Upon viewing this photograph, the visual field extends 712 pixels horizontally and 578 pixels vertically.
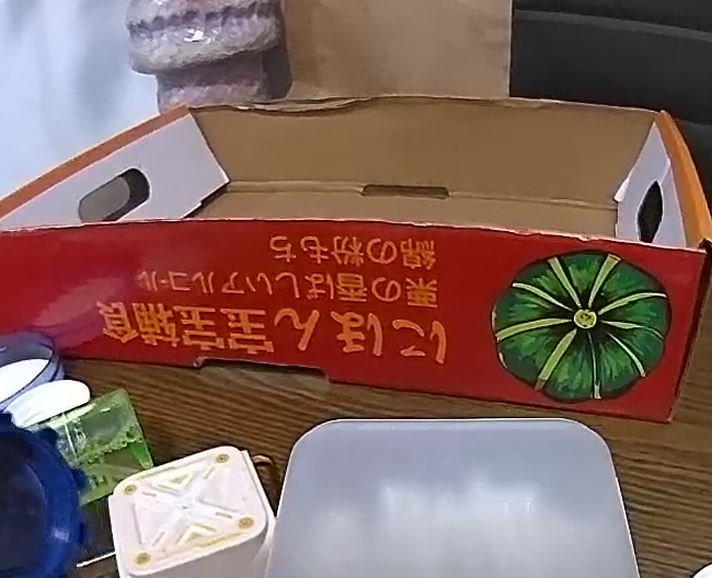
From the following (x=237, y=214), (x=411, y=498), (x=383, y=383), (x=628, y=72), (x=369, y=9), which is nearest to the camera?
(x=411, y=498)

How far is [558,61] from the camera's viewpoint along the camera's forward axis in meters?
0.405

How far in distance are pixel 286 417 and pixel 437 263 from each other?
8.0cm

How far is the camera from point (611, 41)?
1.261 feet

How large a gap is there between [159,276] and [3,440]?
0.106 m

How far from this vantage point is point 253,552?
15.1 cm

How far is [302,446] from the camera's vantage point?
0.404 ft

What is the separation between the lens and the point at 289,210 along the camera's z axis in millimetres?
441

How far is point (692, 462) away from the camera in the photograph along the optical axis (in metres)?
0.199

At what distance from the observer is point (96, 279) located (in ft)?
0.883

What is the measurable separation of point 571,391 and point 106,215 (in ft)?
0.941

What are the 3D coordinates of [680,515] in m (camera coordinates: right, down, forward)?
(0.099, 0.066, 0.179)

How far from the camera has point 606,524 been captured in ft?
0.315

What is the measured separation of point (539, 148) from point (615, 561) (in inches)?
13.69

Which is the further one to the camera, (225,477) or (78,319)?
(78,319)

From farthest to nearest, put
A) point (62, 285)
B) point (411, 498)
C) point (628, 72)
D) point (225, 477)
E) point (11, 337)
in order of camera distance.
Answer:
point (628, 72) → point (11, 337) → point (62, 285) → point (225, 477) → point (411, 498)

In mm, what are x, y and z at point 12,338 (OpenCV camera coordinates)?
(-169, 15, 301)

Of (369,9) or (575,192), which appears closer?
(575,192)

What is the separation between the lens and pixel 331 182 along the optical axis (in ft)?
1.525

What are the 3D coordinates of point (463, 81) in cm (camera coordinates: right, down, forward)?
(7.3, -15.4, 47.4)

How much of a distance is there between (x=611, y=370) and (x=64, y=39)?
29.57 inches

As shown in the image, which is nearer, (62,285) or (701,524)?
(701,524)
